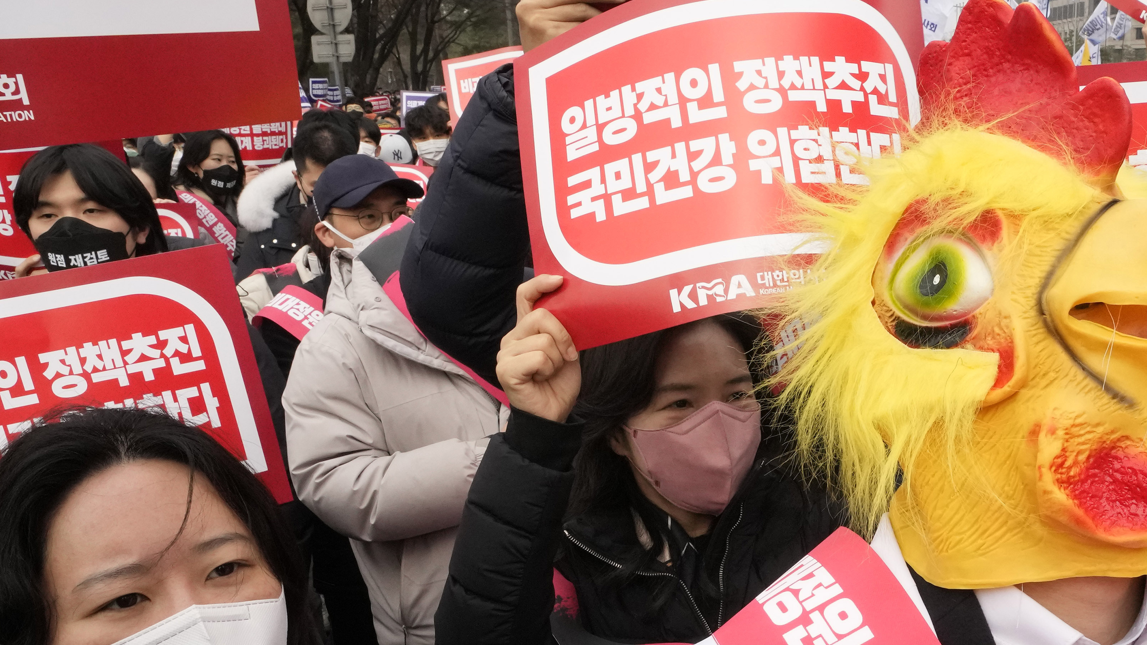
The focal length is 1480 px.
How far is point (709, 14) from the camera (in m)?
1.304
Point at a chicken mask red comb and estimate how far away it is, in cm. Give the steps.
Pixel: (1024, 89)
Edges: (935, 41), (1125, 150)
Span in pixels = √((1125 - 935)² + (150 - 41)²) = 219 px
Physical span ≈ 13.6 cm
Distance = focal length · physical span / span in pixels = 1480 · 13.6 / 219 = 91.9 cm
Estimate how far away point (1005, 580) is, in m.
0.865
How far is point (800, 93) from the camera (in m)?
1.267
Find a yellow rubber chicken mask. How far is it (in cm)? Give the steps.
Pixel: (1029, 330)
Edges: (963, 10), (1074, 573)
Span in pixels = √((1074 - 963)² + (573 - 10)²) = 574 px
Physical span ≈ 32.9 cm
Distance = focal length · physical span / span in pixels = 1480 · 32.9 / 574 = 84.8 cm
